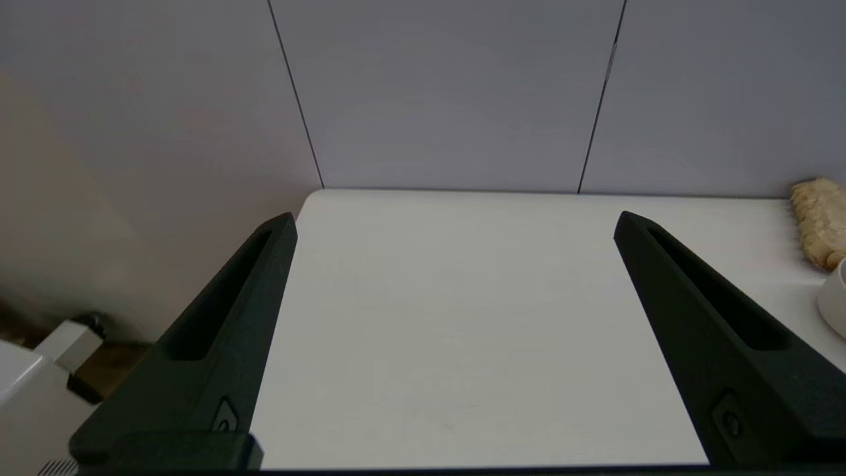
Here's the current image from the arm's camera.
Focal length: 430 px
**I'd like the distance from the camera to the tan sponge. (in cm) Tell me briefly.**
54.6 centimeters, roughly.

